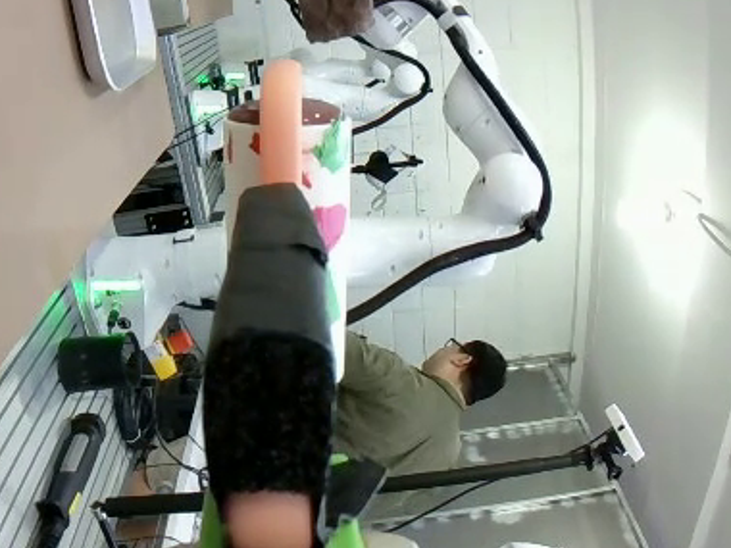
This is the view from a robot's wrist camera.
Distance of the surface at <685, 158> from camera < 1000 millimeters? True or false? False
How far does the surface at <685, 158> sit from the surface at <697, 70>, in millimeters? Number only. 436
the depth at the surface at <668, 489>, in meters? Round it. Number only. 3.30
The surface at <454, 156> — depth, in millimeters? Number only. 4253
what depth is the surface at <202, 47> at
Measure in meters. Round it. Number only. 2.57
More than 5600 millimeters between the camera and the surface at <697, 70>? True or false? False
